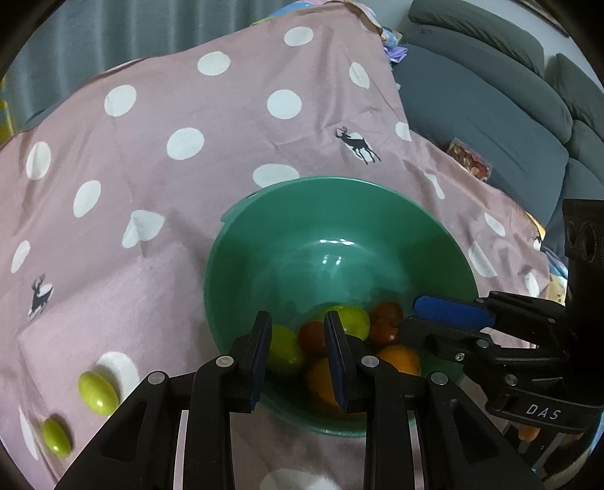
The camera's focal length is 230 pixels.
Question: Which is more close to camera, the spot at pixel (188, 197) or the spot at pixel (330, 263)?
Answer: The spot at pixel (330, 263) is nearer.

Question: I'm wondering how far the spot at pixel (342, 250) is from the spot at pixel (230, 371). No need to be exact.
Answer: Looks like 8 inches.

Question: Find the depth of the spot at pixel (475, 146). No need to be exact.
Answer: Around 16 inches.

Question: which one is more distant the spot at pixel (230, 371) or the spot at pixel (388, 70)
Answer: The farther one is the spot at pixel (388, 70).

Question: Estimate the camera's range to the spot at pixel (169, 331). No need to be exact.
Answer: 7 inches from the camera.

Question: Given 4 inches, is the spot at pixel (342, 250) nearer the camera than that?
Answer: No

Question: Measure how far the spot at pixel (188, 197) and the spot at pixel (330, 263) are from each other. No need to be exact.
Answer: Roughly 8 inches.

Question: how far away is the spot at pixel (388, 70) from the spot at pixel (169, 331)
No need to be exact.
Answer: They're about 26 inches apart.

